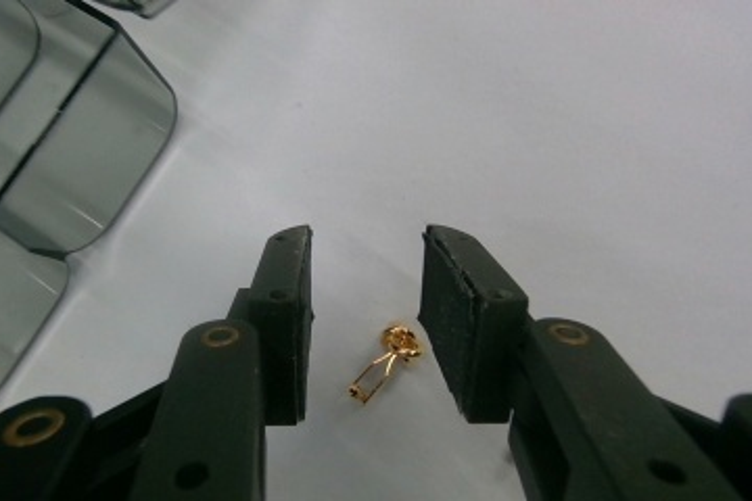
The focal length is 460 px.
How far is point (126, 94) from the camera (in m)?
0.15
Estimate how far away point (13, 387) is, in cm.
14.2
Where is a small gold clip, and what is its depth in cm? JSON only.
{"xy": [400, 341], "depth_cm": 13.5}
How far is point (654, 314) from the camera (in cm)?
13.2
